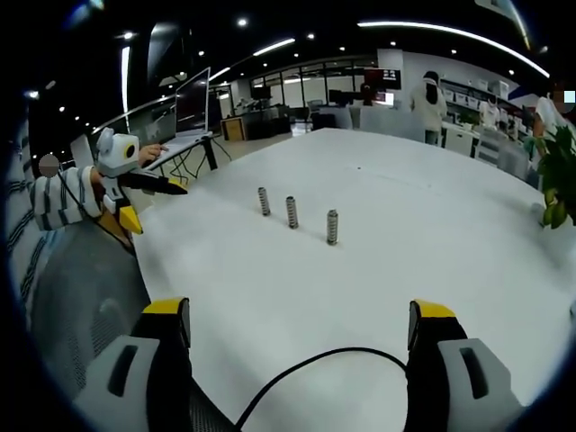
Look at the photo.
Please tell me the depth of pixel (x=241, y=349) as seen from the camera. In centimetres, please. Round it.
Around 17 centimetres
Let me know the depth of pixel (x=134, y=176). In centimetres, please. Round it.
Around 25 centimetres
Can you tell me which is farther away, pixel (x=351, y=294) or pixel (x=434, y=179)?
Pixel (x=434, y=179)
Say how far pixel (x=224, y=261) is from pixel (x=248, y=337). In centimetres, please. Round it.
Around 14 centimetres
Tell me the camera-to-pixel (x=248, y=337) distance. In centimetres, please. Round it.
Around 18 centimetres
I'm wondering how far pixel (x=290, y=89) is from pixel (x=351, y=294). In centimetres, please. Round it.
Around 633 centimetres
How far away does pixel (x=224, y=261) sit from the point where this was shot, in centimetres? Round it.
Around 28 centimetres
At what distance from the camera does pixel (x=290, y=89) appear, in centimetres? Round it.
Around 498 centimetres
